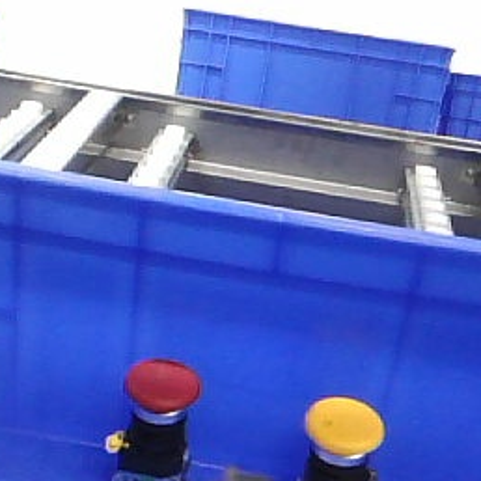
The red button has a width of 3.7 centimetres.
